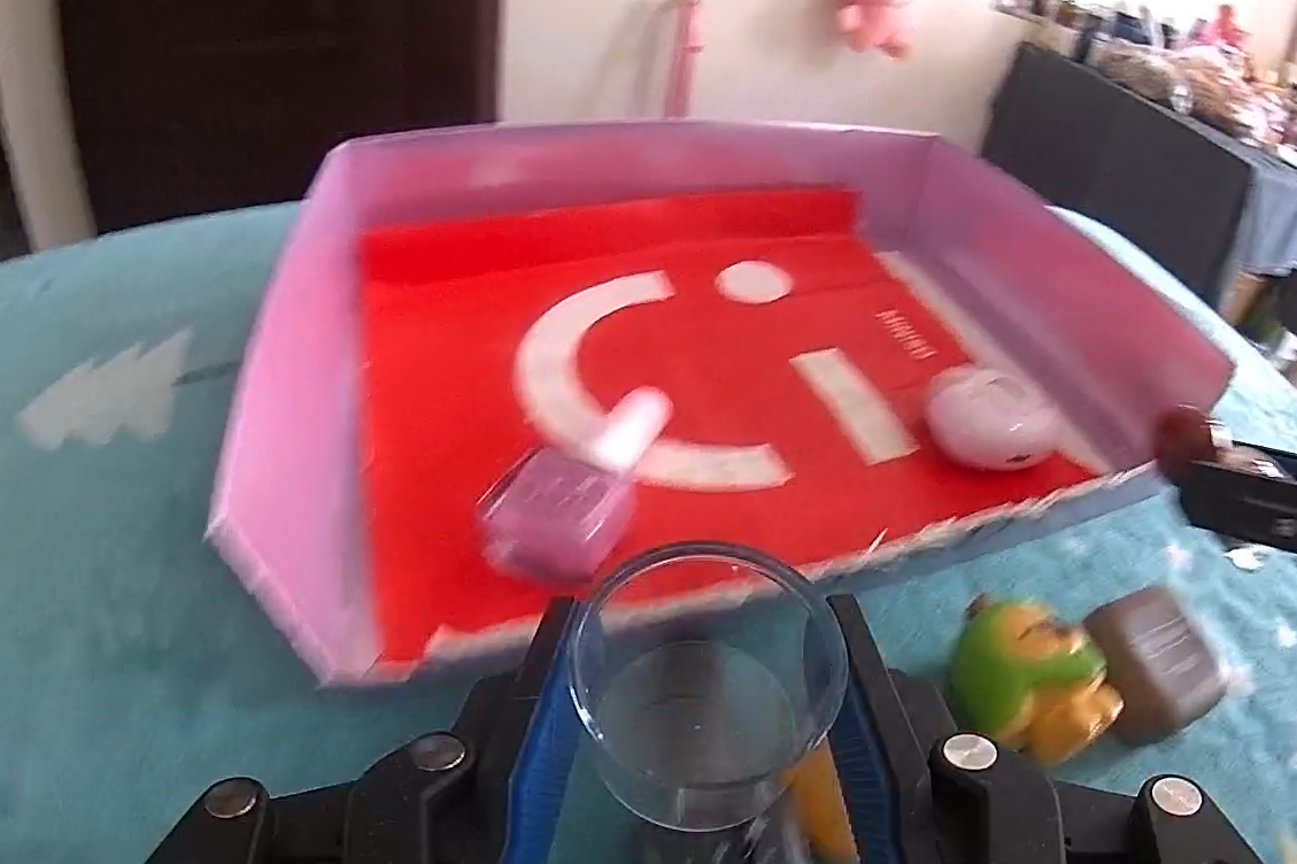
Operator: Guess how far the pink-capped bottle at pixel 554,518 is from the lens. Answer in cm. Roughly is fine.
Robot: That's 18 cm.
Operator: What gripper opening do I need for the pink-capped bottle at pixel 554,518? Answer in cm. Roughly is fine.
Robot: Something like 3 cm.
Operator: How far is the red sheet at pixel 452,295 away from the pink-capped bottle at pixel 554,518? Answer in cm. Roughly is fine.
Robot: roughly 15 cm
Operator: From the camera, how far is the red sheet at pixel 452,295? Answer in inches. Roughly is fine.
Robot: It's about 12 in away.
